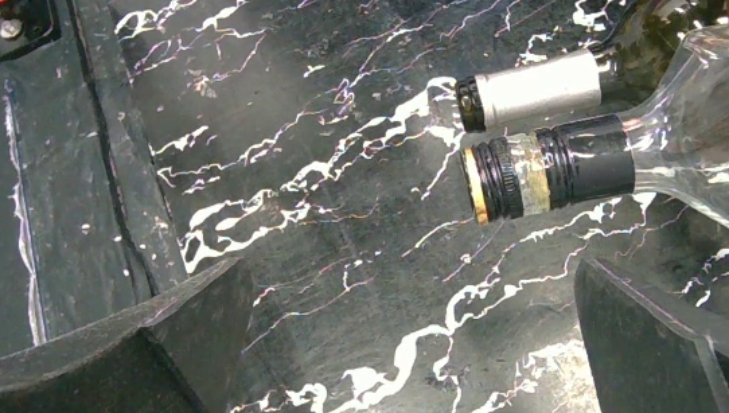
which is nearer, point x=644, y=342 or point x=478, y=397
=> Point x=644, y=342 is the nearer one.
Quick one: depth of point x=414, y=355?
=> It's about 13.1 in away.
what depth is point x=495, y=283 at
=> Point x=495, y=283 sits about 13.2 in away.
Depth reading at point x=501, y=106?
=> Estimated at 10.8 in.
